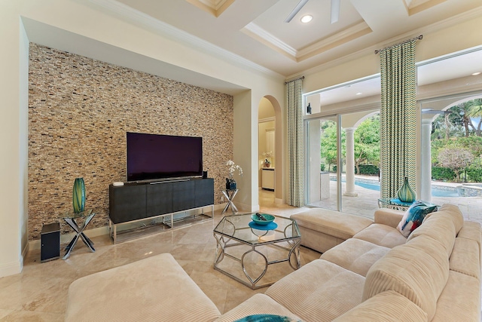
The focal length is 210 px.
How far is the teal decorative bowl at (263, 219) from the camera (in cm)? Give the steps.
Edges: (251, 217), (274, 219)
Actual size: about 27.2 cm
Size in pixels = sqrt((274 - 251)^2 + (219 - 217)^2) = 23 px
Depth = focal length * actual size / size in pixels = 210 * 27.2 / 23 = 248.3 cm
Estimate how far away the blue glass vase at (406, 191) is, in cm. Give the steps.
Edges: (406, 176), (406, 202)
Actual size: about 38.7 cm
Size in pixels = 202 - 176 = 26 px
Depth = focal length * actual size / size in pixels = 210 * 38.7 / 26 = 312.6 cm
